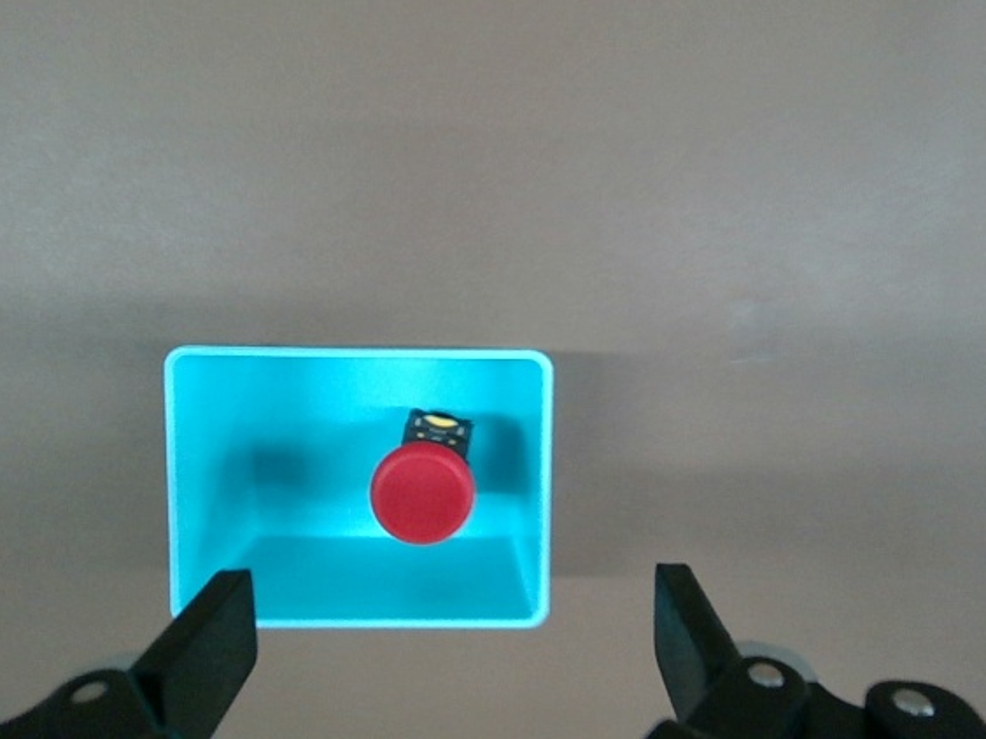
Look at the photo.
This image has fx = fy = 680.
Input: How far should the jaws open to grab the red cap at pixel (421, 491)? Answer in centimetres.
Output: Something like 3.7 centimetres.
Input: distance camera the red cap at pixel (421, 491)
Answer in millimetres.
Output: The camera is 243 millimetres from the red cap at pixel (421, 491).
